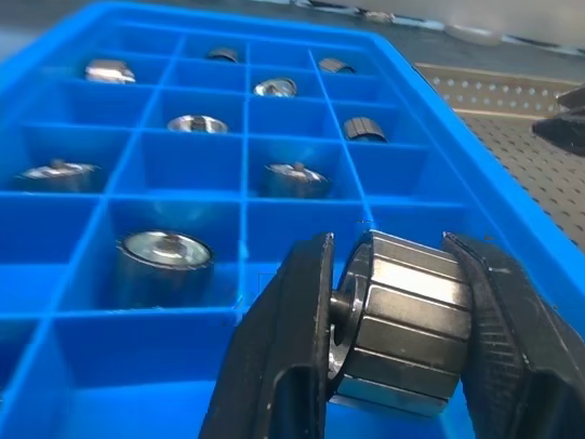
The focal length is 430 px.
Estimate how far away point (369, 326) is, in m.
0.074
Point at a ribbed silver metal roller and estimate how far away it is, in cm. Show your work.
Pixel: (400, 306)
Opposite edges: (387, 407), (410, 242)
Size in pixels = √((410 - 387)² + (407 - 242)²) = 167 px
Actual size ≈ 3.1 cm
Distance = focal length · actual size / size in pixels = 430 · 3.1 / 167 = 8.0 cm
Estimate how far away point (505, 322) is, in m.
0.066
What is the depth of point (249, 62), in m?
0.325
